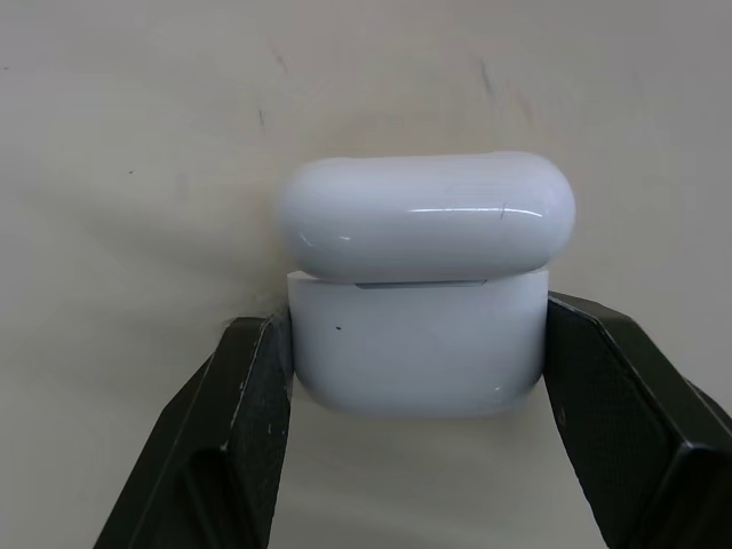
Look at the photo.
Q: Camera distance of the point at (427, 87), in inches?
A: About 4.0 in.
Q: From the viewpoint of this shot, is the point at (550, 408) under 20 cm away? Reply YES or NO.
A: YES.
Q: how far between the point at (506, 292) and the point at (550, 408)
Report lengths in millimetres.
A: About 32 mm.
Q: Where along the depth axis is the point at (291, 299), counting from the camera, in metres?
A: About 0.091 m.
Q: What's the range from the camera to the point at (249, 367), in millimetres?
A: About 69 mm.
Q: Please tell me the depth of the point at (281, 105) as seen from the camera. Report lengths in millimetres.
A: About 102 mm.
